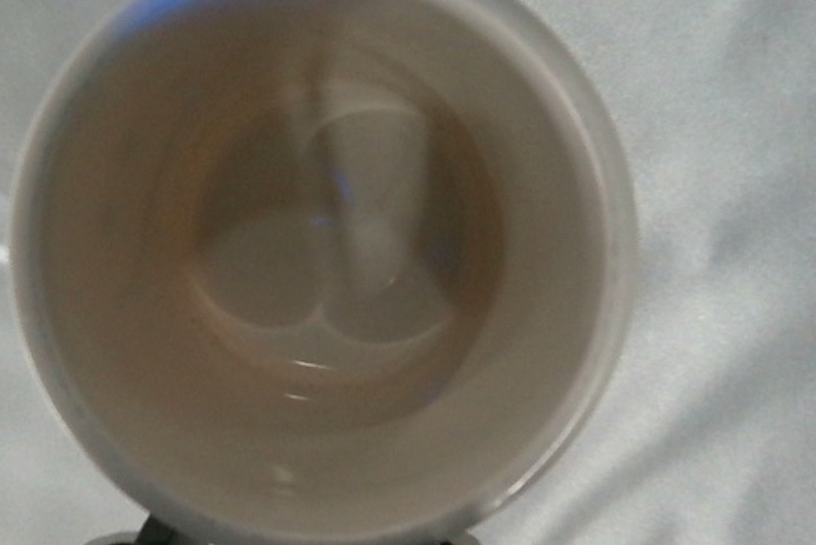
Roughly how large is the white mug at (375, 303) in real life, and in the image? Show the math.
True size ≈ 11.0 cm
Opposite edges: (109, 20), (534, 473)
Size in the image = √((534 − 109)² + (473 − 20)²) = 621 px
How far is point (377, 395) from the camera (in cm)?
15.8
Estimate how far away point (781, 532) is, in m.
0.188
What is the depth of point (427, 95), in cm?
15.6
